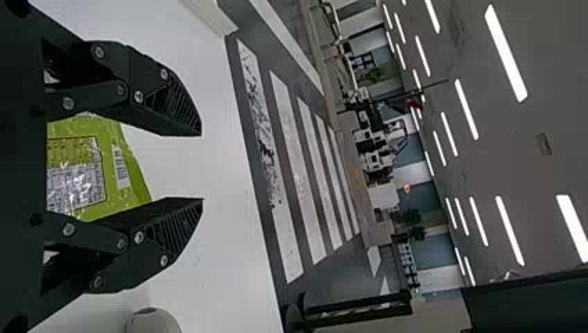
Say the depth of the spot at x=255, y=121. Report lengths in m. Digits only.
2.74
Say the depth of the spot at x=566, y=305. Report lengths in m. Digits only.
1.18
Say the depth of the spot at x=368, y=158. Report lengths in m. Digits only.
9.08
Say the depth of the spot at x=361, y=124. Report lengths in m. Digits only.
9.22
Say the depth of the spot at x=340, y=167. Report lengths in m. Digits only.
6.15
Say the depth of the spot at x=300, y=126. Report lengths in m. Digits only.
4.11
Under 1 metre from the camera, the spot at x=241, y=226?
yes
